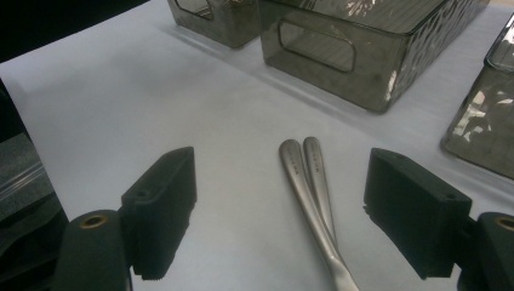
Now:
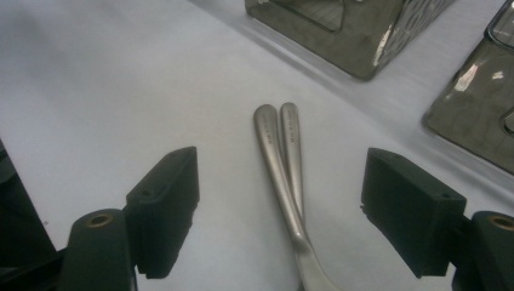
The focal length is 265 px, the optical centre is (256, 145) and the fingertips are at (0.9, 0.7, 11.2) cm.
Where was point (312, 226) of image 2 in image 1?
[344, 250]
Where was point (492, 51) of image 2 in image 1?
[495, 77]
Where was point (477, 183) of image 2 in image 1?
[506, 202]
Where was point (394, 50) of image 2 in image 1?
[404, 85]
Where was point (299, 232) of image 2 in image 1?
[333, 255]
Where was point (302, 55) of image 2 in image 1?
[319, 95]
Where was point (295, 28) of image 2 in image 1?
[310, 72]
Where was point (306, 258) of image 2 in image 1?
[343, 281]
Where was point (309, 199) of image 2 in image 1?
[338, 224]
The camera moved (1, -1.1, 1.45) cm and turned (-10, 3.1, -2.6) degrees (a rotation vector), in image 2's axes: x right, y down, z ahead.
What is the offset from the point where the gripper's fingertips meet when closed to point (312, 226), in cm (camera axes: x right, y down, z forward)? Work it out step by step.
Match in image 1: (344, 250)
Lens distortion: small
Corrected for the turn = (344, 250) rotated by (10, -3.1, 2.6) degrees = (321, 202)
Shift in y = 202 - 226 = -24 px
Pixels from centre = 202 - 145 = 57 px
Depth = (focal length * move down - pixels from centre * move ahead) / shift = (265 * (-1.1) - 57 * 1.45) / (-24) = (-291.5 - 82.65) / (-24) = -374.15 / (-24) = 15.6 cm
Right of the camera = (x - centre x) * depth / focal length = (312 - 256) * 15.6 / 265 = 3.3 cm
Down from the camera = (y - centre y) * depth / focal length = (226 - 145) * 15.6 / 265 = 4.8 cm
Offset = (right, down, depth) - fingertips = (3.3, 4.8, 15.6) - (0.9, 0.7, 11.2) = (2.4, 4.1, 4.4) cm
Would the fingertips close on that exact spot? no
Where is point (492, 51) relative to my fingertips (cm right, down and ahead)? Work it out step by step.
Match in image 1: (495, 77)
Lens distortion: small
Corrected for the turn = (495, 77) rotated by (10, -3.1, 2.6) degrees = (487, 41)
Shift in y = 41 - 51 = -10 px
Pixels from centre = 41 - 145 = -104 px
Depth = (focal length * move down - pixels from centre * move ahead) / shift = (265 * (-1.1) - (-104) * 1.45) / (-10) = (-291.5 - (-150.8)) / (-10) = -140.7 / (-10) = 14.1 cm
Right of the camera: about 12.7 cm
Down from the camera: about -5.1 cm
Offset = (right, down, depth) - fingertips = (12.7, -5.1, 14.1) - (0.9, 0.7, 11.2) = (11.8, -5.8, 2.9) cm
Would the fingertips close on that exact spot? no
